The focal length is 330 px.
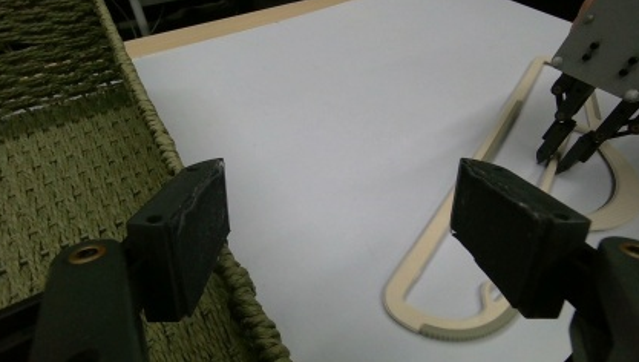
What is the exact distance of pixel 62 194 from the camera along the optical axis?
265mm

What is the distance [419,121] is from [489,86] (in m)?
0.121

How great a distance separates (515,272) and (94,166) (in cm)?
31.9

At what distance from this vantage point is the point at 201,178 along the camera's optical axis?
90 mm

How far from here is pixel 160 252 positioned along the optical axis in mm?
70

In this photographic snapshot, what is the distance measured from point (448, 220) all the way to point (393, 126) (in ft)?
0.390

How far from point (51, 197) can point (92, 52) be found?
156mm

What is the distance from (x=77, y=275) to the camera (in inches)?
2.42

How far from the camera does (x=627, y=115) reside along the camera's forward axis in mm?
245

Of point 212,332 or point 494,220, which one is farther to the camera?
point 212,332

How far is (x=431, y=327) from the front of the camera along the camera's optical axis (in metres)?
0.208

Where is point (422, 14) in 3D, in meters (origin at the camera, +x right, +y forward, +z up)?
(0.165, 0.529, 0.266)

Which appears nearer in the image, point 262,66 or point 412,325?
point 412,325

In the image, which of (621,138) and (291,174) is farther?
(621,138)

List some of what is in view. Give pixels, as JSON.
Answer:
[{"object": "hanger", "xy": [432, 233]}]

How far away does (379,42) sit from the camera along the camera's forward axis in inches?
18.23

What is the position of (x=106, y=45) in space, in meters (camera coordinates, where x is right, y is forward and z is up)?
(-0.213, 0.331, 0.136)

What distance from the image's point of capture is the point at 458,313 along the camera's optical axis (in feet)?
0.703
